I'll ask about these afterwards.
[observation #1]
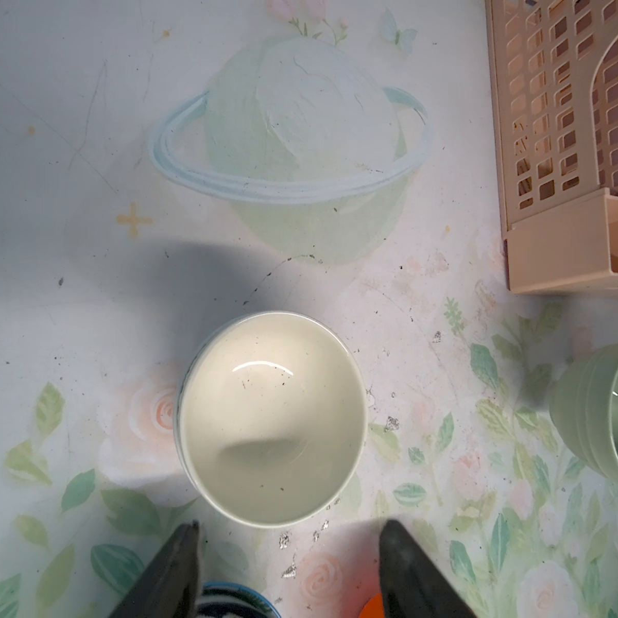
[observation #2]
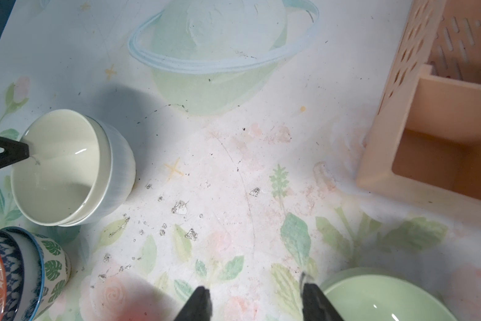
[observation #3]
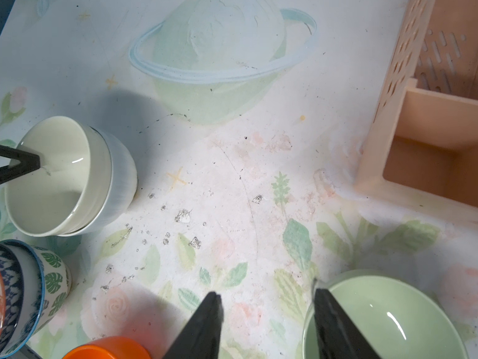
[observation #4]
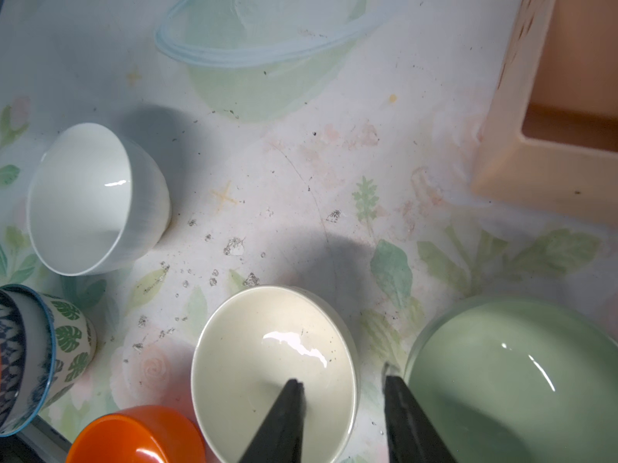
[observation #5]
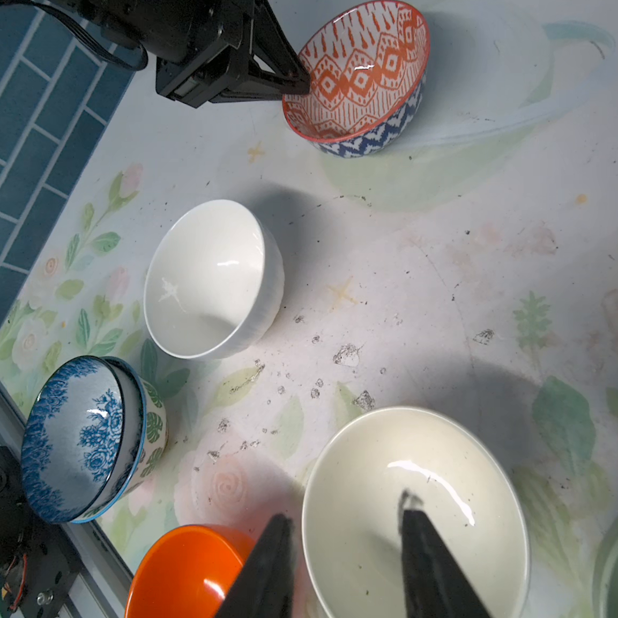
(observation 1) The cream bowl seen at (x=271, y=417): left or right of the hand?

left

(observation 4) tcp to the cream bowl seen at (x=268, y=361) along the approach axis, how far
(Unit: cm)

9.4

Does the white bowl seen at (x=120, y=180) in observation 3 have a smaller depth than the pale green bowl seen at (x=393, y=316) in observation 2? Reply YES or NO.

NO.

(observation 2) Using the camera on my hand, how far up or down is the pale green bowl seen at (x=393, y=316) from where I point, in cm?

down: 11.6

